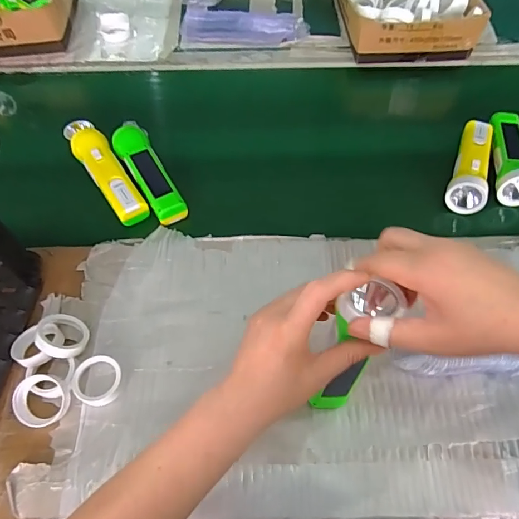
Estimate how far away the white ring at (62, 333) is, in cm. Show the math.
Opposite edges: (35, 338), (89, 338)
Actual size ≈ 6.1 cm
Apparent size = 89 - 35 = 54 px
Focal length ≈ 410 px
Depth = focal length × actual size / apparent size = 410 × 6.1 / 54 = 46.3 cm
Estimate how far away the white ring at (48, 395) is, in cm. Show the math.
Opposite edges: (11, 401), (70, 401)
Actual size ≈ 6.3 cm
Apparent size = 70 - 11 = 59 px
Depth = focal length × actual size / apparent size = 410 × 6.3 / 59 = 43.8 cm
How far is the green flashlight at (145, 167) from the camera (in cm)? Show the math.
Opposite edges: (121, 125), (175, 223)
Actual size ≈ 15.9 cm
Apparent size = √((175 - 121)² + (223 - 125)²) = 112 px
Depth = focal length × actual size / apparent size = 410 × 15.9 / 112 = 58.2 cm
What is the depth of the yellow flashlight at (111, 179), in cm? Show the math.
Opposite edges: (72, 121), (142, 221)
Actual size ≈ 17.2 cm
Apparent size = √((142 - 72)² + (221 - 121)²) = 122 px
Depth = focal length × actual size / apparent size = 410 × 17.2 / 122 = 57.8 cm
